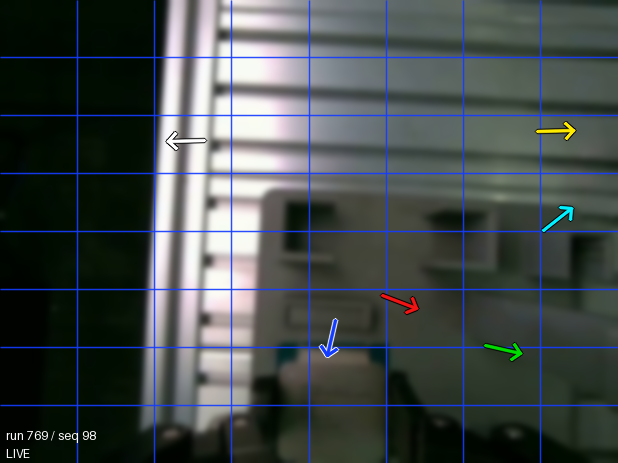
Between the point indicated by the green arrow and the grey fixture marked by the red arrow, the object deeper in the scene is the grey fixture marked by the red arrow.
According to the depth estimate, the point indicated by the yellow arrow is 10.5 inches from the camera.
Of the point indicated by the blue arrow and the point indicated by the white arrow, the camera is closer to the point indicated by the blue arrow.
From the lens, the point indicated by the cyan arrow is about 10.2 inches away.
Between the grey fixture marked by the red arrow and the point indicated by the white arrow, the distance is 8.0 inches.
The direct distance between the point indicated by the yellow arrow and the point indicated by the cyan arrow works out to 2.2 inches.
